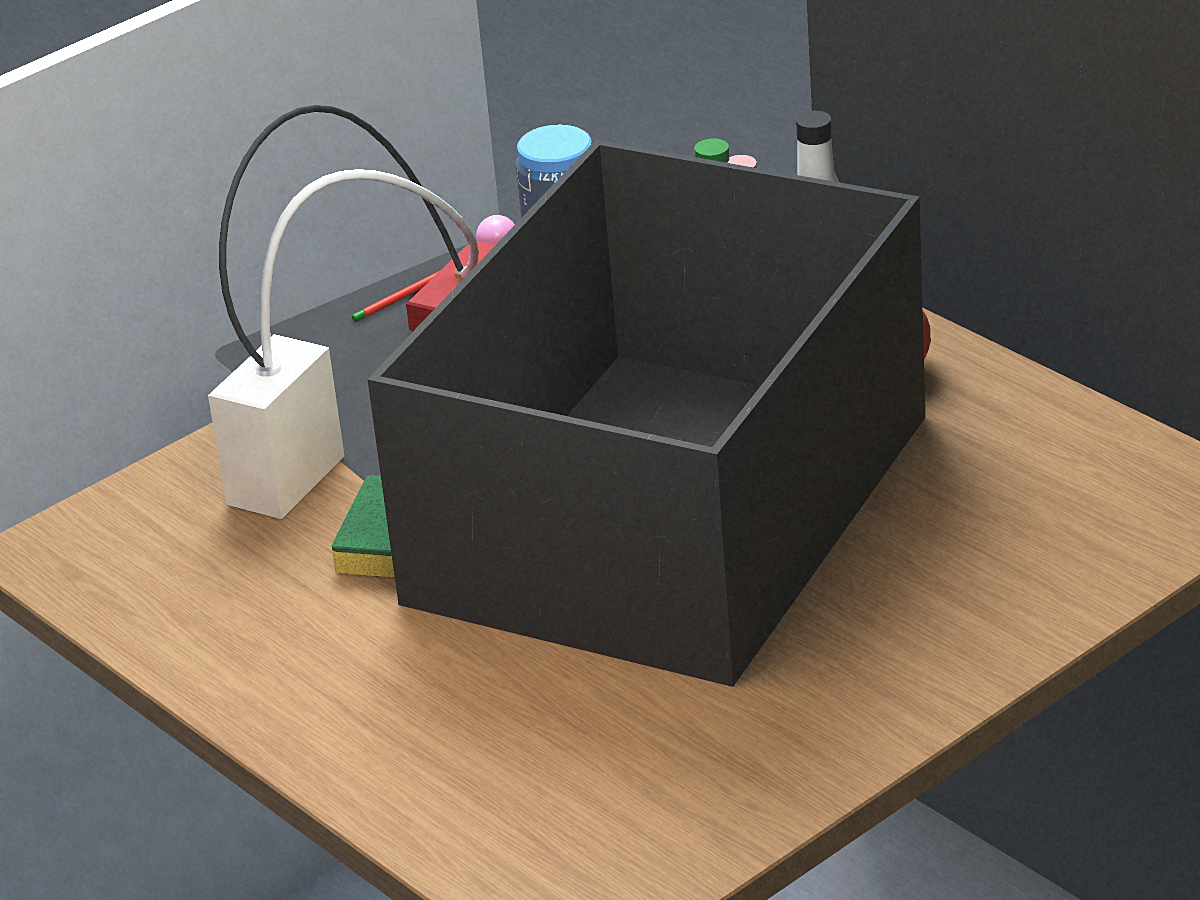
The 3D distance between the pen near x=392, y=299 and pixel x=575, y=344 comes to 0.3 metres.
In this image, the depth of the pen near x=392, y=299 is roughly 3.2 metres.
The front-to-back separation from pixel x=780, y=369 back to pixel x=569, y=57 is 2.7 metres.
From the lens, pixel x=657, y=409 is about 3.0 metres away.
